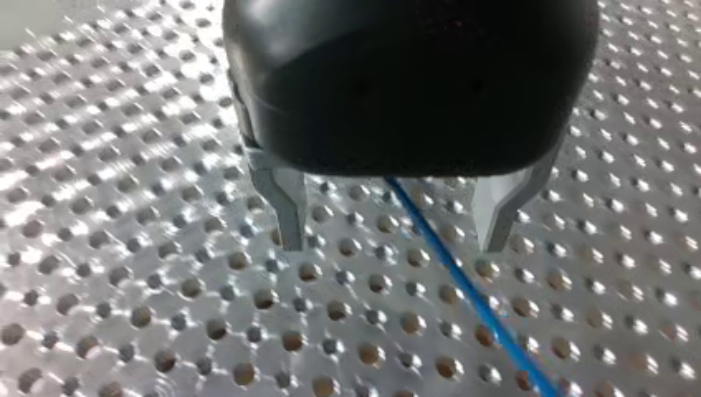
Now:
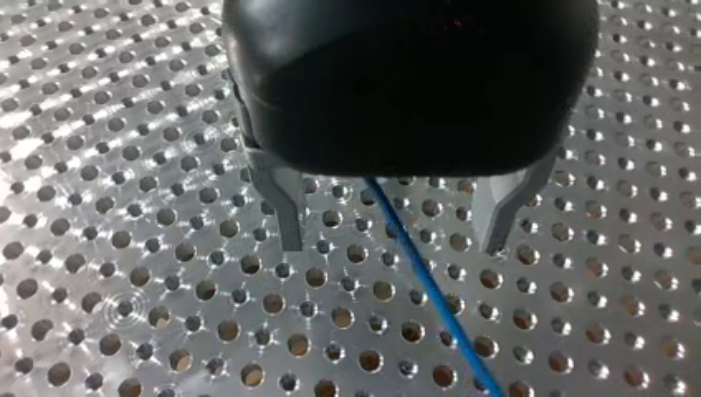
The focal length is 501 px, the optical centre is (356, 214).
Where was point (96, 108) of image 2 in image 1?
[104, 166]
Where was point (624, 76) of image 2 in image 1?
[657, 124]
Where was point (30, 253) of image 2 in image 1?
[31, 337]
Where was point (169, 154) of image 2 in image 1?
[189, 216]
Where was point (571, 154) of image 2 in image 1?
[620, 205]
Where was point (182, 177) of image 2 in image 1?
[206, 241]
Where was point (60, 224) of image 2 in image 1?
[66, 300]
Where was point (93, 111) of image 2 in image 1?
[100, 170]
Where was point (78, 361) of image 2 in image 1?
out of view
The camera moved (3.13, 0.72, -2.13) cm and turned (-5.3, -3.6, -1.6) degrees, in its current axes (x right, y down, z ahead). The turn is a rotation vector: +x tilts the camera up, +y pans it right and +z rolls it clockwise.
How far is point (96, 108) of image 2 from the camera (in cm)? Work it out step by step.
Same point in image 1: (104, 166)
Lens distortion: small
Corrected for the turn = (104, 166) rotated by (5.3, 3.6, 1.6) degrees = (141, 114)
Shift in x = 141 - 96 = 45 px
Pixels from centre = 141 - 356 = -215 px
Depth = (focal length * move right - pixels from centre * move ahead) / shift = (501 * 3.13 - (-215) * (-2.13)) / 45 = (1568.13 - 457.95) / 45 = 1110.18 / 45 = 24.7 cm
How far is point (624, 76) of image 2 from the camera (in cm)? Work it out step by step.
Same point in image 1: (657, 124)
Lens distortion: small
Corrected for the turn = (657, 124) rotated by (5.3, 3.6, 1.6) degrees = (712, 80)
Shift in x = 712 - 624 = 88 px
Pixels from centre = 712 - 356 = 356 px
Depth = (focal length * move right - pixels from centre * move ahead) / shift = (501 * 3.13 - 356 * (-2.13)) / 88 = (1568.13 - (-758.28)) / 88 = 2326.41 / 88 = 26.4 cm
